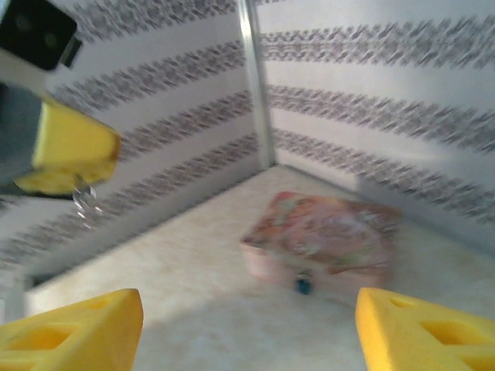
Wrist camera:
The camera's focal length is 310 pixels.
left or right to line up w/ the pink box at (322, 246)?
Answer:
Right
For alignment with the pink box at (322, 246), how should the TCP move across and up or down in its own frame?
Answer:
124 millimeters right, 233 millimeters down
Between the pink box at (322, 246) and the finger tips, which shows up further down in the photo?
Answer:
The finger tips
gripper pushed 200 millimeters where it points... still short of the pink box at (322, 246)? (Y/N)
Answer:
Y
